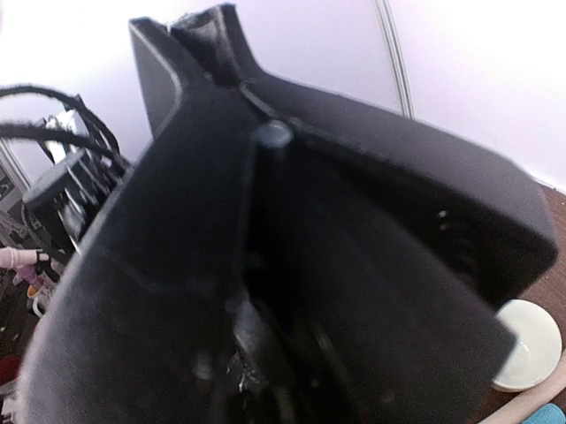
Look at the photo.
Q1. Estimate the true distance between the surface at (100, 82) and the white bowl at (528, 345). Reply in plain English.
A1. Straight-line distance, the surface at (100, 82) to the white bowl at (528, 345): 874 mm.

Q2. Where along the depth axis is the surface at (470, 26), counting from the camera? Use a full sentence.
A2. From the lens, the surface at (470, 26) is about 485 mm away.

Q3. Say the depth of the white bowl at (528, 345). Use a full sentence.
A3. Measured from the camera, the white bowl at (528, 345) is 262 mm away.

